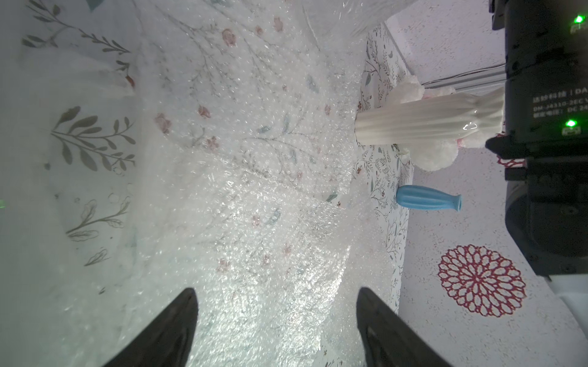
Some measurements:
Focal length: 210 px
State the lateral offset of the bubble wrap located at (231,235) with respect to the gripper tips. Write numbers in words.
five centimetres left
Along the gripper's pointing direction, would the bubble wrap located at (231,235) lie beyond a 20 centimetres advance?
no
